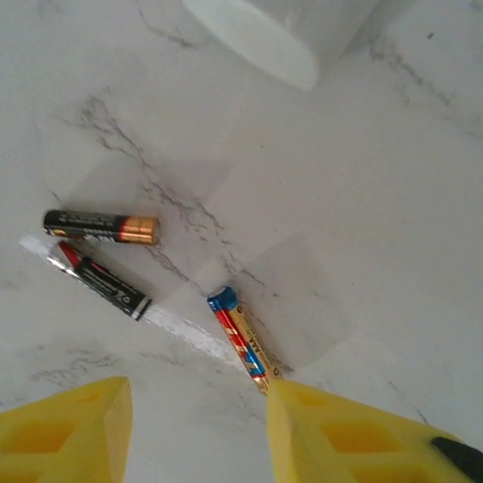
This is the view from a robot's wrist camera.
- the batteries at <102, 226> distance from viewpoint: 14 cm
